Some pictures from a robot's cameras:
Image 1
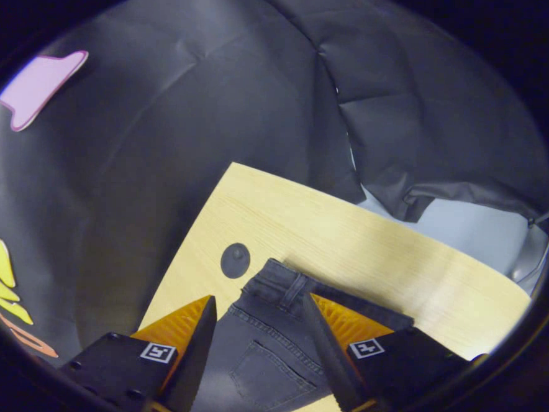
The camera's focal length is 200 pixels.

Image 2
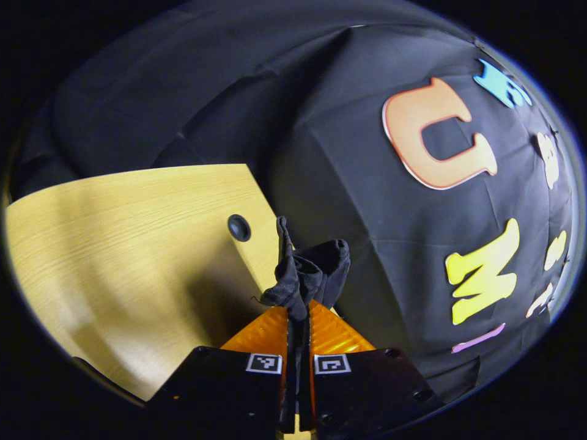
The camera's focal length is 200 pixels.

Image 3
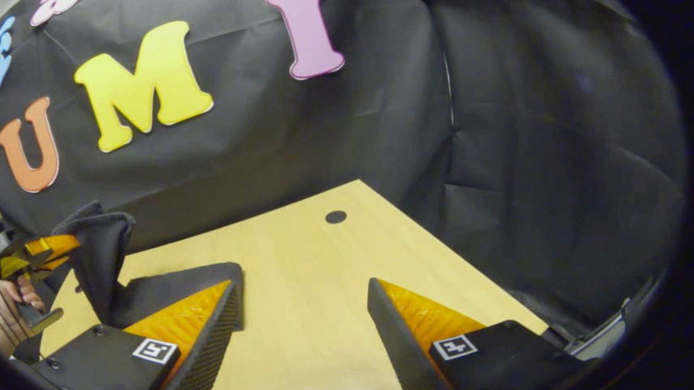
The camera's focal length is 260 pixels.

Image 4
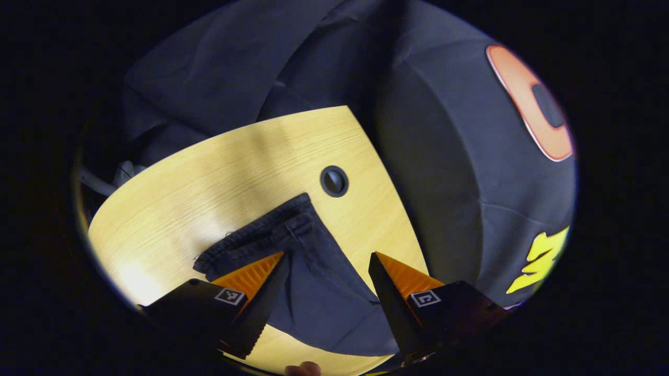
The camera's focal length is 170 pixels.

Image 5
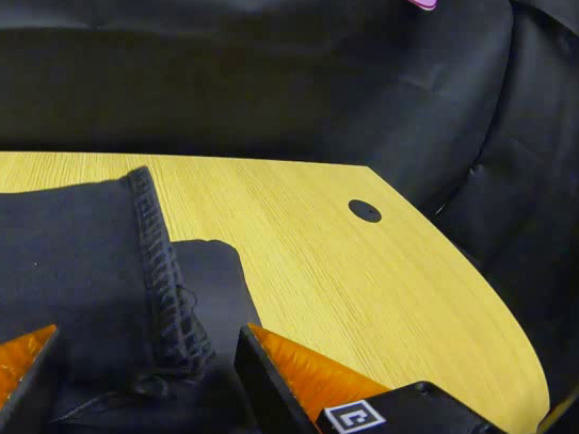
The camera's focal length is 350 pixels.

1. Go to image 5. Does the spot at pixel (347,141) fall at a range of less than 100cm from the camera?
Yep.
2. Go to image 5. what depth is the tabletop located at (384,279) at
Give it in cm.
Approximately 37.3cm.
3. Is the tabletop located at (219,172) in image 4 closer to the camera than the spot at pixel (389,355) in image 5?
Yep.
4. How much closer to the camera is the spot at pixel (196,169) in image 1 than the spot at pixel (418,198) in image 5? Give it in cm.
54.3cm.
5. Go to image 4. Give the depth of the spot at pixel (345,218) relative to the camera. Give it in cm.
Approximately 26.9cm.
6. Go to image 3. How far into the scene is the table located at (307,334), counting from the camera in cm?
Approximately 35.6cm.
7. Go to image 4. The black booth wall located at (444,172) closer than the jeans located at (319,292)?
Nope.
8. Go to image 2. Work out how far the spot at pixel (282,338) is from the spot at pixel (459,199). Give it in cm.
Approximately 48.3cm.
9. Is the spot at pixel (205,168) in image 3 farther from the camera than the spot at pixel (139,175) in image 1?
Yep.
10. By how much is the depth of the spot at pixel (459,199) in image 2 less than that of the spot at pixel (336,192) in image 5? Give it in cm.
19.0cm.
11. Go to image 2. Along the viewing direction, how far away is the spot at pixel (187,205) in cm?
Approximately 26.0cm.
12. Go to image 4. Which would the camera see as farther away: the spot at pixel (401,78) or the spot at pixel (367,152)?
The spot at pixel (367,152).
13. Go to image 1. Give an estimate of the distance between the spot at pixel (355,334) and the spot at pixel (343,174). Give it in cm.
Approximately 76.9cm.
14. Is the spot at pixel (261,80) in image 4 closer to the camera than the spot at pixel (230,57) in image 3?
Yep.
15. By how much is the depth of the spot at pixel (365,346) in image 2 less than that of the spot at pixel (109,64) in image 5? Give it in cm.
25.4cm.
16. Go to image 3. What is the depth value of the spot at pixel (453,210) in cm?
Approximately 100.1cm.
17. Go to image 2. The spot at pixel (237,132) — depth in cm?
Approximately 45.4cm.
